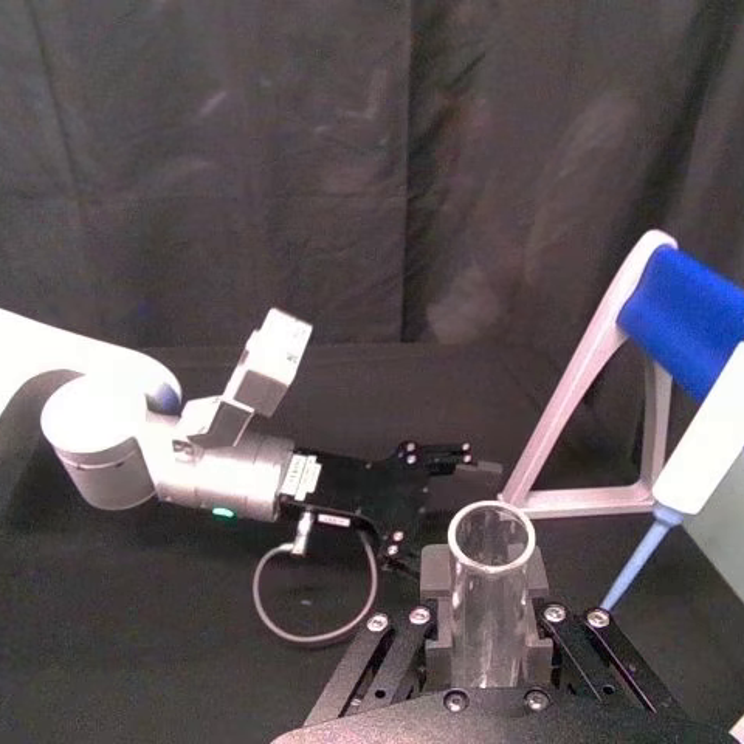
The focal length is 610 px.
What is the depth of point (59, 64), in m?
0.624
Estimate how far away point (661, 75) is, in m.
0.747
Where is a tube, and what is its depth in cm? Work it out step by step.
Location: (492, 538)
Endpoints: (451, 594), (527, 594)
Apparent span = 527 − 451 = 76 px
Physical span ≈ 1.7 cm
Distance = focal length × physical span ÷ apparent span = 610 × 1.7 ÷ 76 = 13.6 cm
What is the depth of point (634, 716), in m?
0.096
